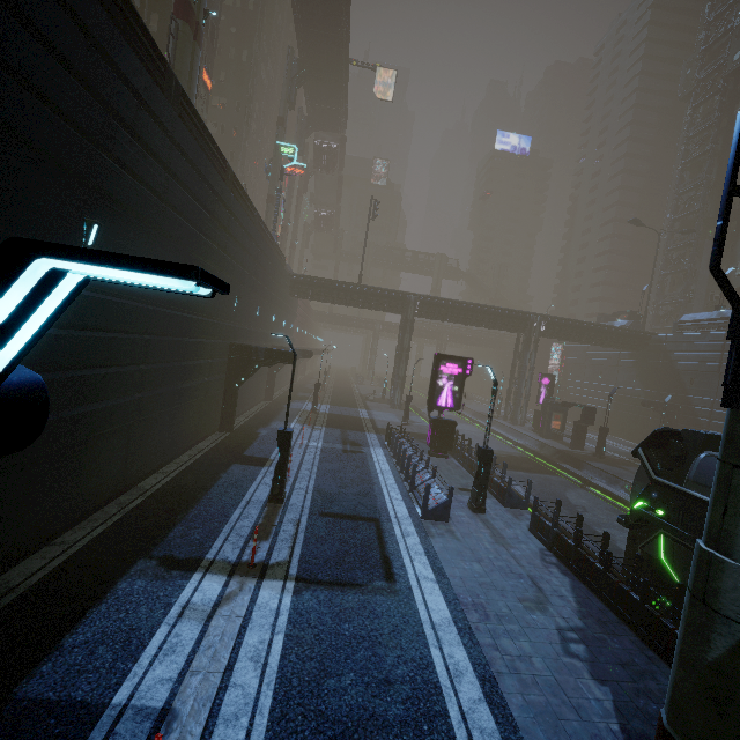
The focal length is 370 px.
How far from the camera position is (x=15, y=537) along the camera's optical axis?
7801 millimetres

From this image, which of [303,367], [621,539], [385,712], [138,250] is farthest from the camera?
[303,367]

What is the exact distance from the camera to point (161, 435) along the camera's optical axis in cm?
1393

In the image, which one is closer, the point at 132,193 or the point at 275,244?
the point at 132,193

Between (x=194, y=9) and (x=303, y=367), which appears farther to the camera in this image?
(x=303, y=367)

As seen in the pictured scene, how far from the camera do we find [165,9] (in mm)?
26656

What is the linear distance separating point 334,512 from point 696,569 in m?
9.64

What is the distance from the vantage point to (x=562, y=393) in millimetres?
53531

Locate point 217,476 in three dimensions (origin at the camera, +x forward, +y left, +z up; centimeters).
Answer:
(1401, 576, -405)

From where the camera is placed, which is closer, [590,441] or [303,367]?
[590,441]

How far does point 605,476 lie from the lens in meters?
24.5

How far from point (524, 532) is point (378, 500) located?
17.4 ft

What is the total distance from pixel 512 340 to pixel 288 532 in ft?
237

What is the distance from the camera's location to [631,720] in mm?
6227

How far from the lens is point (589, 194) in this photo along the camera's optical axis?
7875 centimetres

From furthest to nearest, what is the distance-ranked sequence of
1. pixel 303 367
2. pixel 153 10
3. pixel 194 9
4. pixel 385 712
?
pixel 303 367 → pixel 153 10 → pixel 194 9 → pixel 385 712

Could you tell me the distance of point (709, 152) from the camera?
164 ft

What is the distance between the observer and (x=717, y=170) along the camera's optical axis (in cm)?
4916

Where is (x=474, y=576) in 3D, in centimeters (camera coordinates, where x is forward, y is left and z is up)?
(987, -279, -550)

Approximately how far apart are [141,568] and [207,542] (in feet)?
5.30

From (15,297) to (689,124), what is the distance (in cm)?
7845

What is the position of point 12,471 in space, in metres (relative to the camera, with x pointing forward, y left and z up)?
(7.48, 7.23, -2.04)

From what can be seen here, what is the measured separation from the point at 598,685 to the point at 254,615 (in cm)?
662
